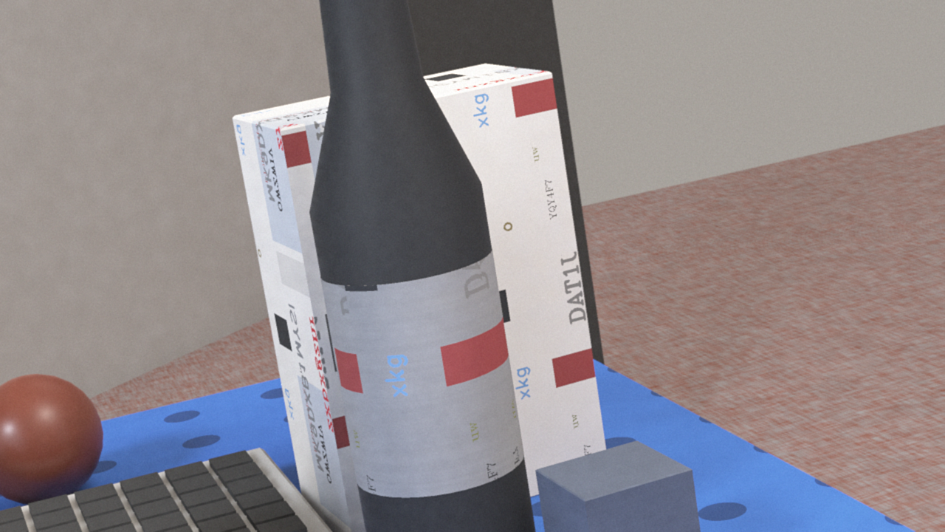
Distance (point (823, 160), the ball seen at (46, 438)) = 5047mm.
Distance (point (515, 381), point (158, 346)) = 3836mm.
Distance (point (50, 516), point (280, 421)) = 160mm.
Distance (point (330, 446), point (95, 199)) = 3701mm.
